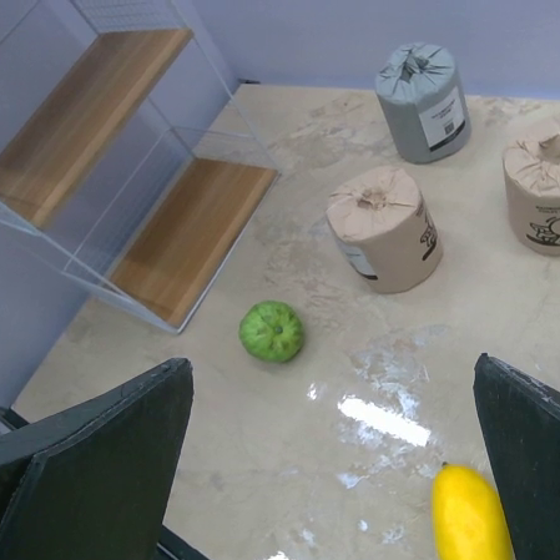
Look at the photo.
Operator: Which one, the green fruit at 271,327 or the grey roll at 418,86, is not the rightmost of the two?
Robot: the green fruit
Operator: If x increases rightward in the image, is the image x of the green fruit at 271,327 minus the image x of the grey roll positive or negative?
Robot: negative
